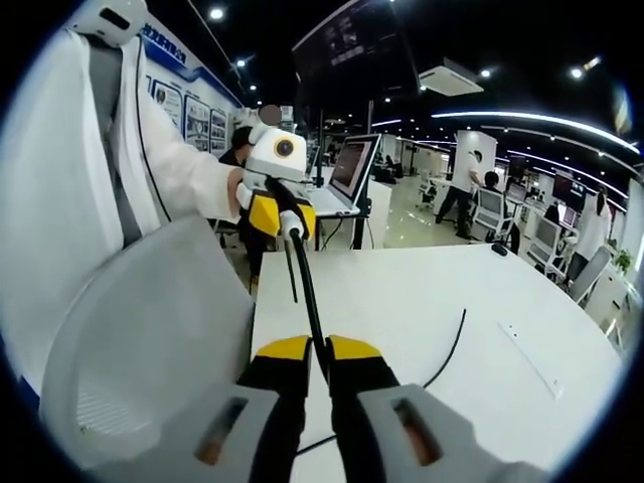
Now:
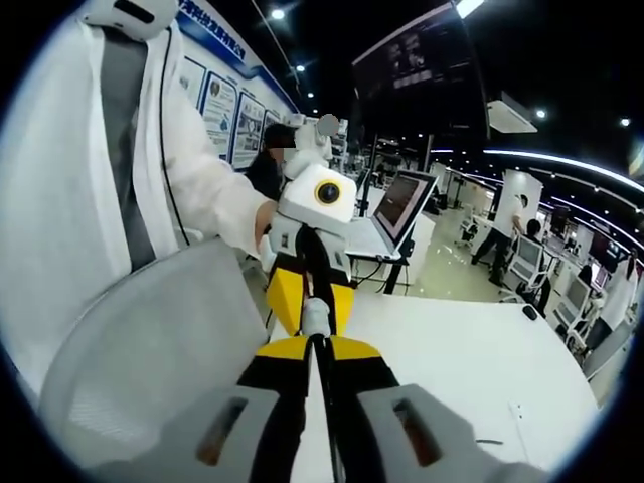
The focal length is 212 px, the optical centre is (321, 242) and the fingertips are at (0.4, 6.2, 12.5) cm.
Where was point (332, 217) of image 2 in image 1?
[291, 167]
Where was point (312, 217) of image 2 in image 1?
[274, 169]
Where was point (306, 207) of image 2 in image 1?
[268, 162]
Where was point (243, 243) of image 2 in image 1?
[218, 210]
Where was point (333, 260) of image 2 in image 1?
[296, 194]
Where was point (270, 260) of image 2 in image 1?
[247, 196]
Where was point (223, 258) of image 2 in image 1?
[202, 230]
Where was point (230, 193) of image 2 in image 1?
[202, 169]
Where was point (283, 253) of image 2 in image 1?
[257, 189]
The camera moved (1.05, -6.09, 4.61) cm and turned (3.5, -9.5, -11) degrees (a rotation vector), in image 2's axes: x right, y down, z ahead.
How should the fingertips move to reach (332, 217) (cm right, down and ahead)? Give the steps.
Same point in image 1: (291, 167)
Lens distortion: too large to triangulate
Depth by eye ≈ 21.1 cm
Right of the camera = (x - centre x) * depth / focal length = (332 - 321) * 21.1 / 212 = 1.1 cm
Down from the camera = (y - centre y) * depth / focal length = (217 - 242) * 21.1 / 212 = -2.5 cm
Offset = (right, down, depth) - fingertips = (1.1, -2.5, 21.1) - (0.4, 6.2, 12.5) = (0.7, -8.7, 8.6) cm
If I closed now, would that point be between the fingertips? no
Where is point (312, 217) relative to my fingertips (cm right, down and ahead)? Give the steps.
Same point in image 1: (274, 169)
Lens distortion: too large to triangulate
Depth by eye ≈ 21.0 cm
Right of the camera = (x - centre x) * depth / focal length = (312 - 321) * 21.0 / 212 = -0.9 cm
Down from the camera = (y - centre y) * depth / focal length = (217 - 242) * 21.0 / 212 = -2.5 cm
Offset = (right, down, depth) - fingertips = (-0.9, -2.5, 21.0) - (0.4, 6.2, 12.5) = (-1.3, -8.7, 8.5) cm
If I closed now, would that point be between the fingertips? no
